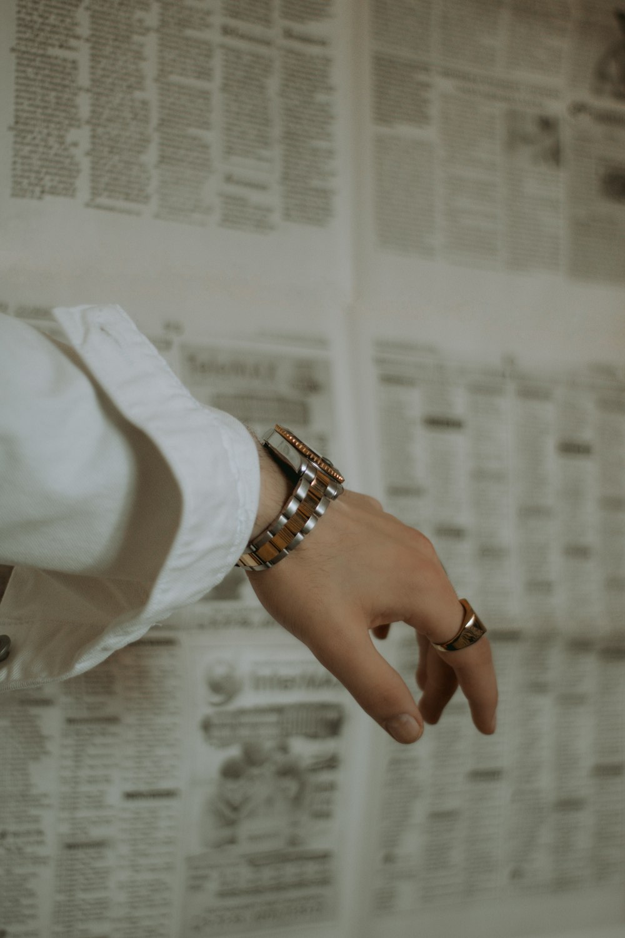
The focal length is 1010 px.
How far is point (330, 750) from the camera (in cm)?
66.5
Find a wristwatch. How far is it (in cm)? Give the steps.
Location: (300, 503)
Opposite edges: (270, 566), (309, 446)
Apparent size = sqrt((309 - 270)^2 + (566 - 446)^2) = 126 px
Real size: about 5.7 cm
Depth = focal length * real size / apparent size = 1010 * 5.7 / 126 = 45.7 cm
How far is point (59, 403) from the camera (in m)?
0.399
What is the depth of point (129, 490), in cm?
41.4
